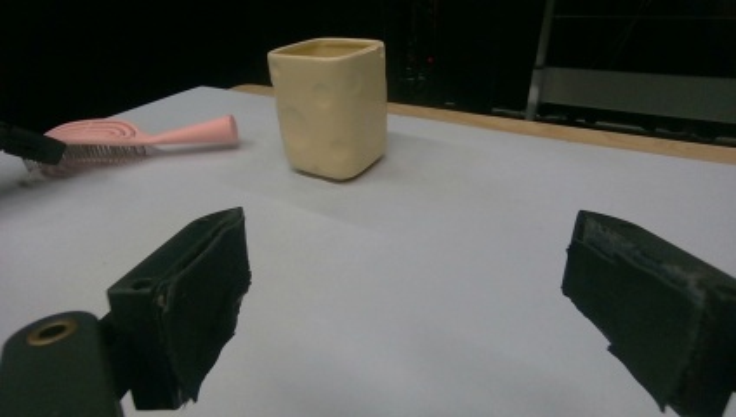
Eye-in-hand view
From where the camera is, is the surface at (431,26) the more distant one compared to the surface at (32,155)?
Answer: Yes.
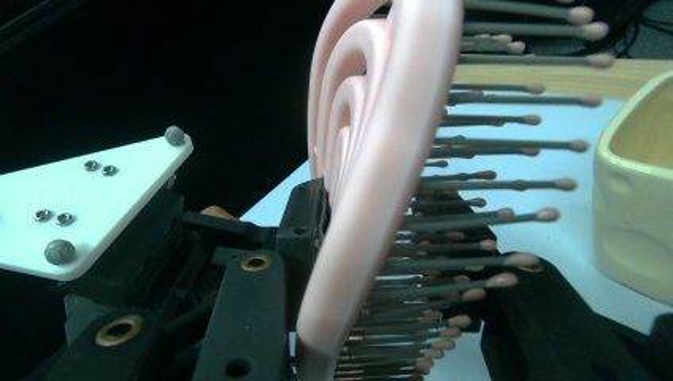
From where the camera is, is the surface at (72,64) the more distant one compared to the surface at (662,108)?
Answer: Yes.
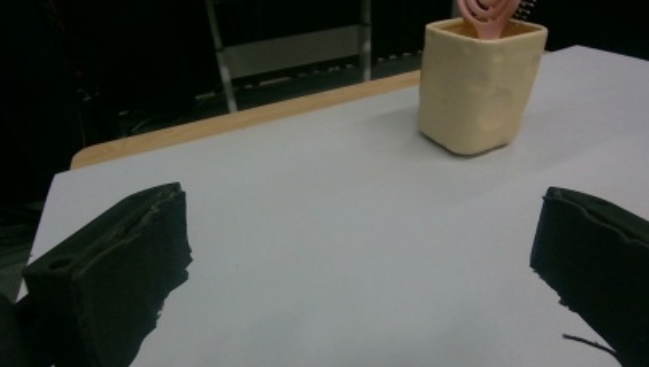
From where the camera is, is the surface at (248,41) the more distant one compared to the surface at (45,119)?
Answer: Yes.
